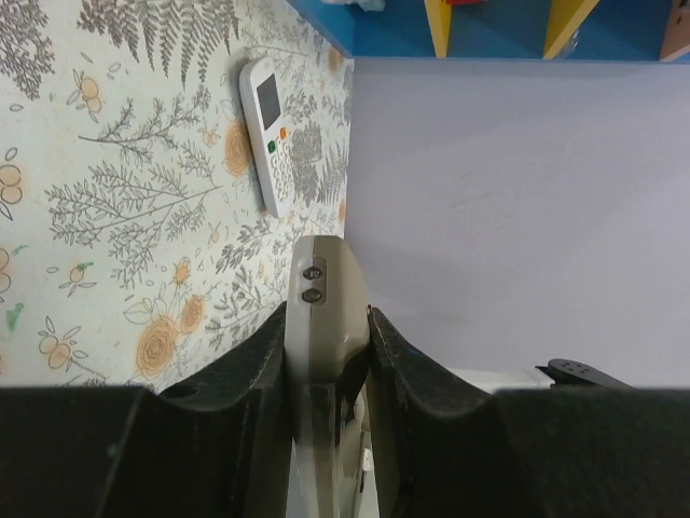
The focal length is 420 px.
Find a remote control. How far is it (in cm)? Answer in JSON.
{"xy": [262, 113], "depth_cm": 34.5}
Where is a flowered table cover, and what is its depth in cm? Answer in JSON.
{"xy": [145, 259], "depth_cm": 26.4}
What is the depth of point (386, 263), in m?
0.797
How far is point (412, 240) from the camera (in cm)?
76.8
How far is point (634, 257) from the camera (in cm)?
67.1
